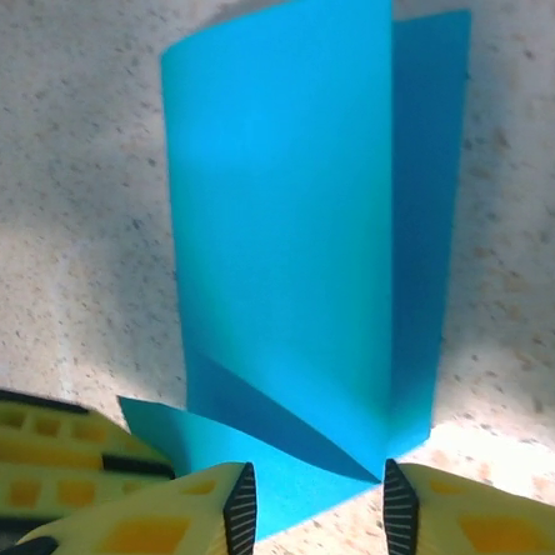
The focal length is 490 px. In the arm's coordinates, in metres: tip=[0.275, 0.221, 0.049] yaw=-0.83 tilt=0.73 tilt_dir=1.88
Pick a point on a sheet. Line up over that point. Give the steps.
Sheet: pixel (286, 225)
Spot straight below the gripper: (415, 422)
Error right in the image: about -0.038 m
Error up in the image: about 0.049 m
Image right, in the arm's axes = (cos(yaw), sin(yaw)) = (cos(-0.83), sin(-0.83)) = (0.675, -0.738)
Image up, in the arm's axes = (-sin(yaw), cos(yaw)) = (0.738, 0.675)
Move = error right * image right + error up * image up = -0.038 * (0.675, -0.738) + 0.049 * (0.738, 0.675) = (0.011, 0.061) m
New position = tip + move = (0.275, 0.221) + (0.011, 0.061) = (0.286, 0.282) m
Length of the move = sqrt(0.011^2 + 0.061^2) = 0.062 m
Already lined up (within 0.02 m)? 0.062 >= 0.02, so no
